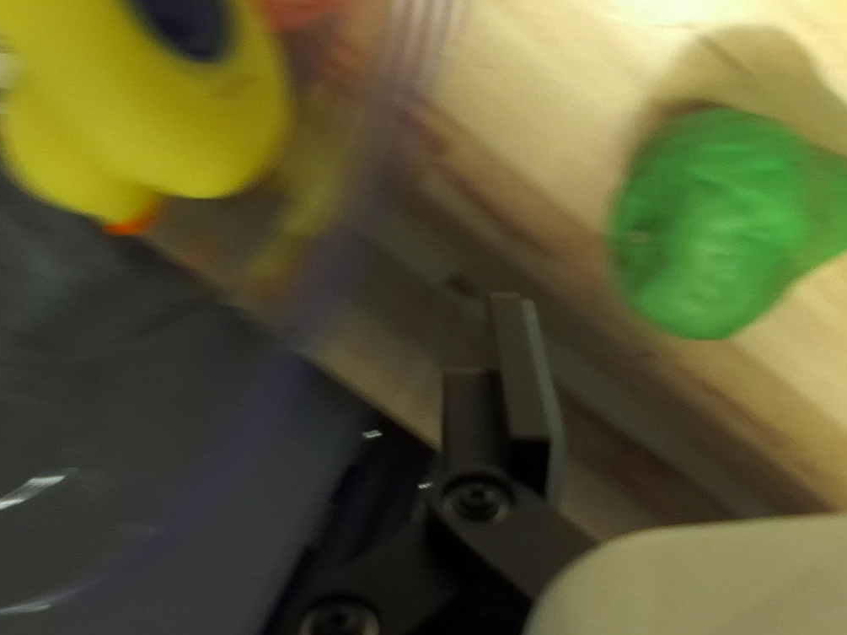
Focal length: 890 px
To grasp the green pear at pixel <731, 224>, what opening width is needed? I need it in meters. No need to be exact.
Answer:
~0.06 m
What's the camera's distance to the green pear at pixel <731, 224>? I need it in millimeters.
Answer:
~262 mm
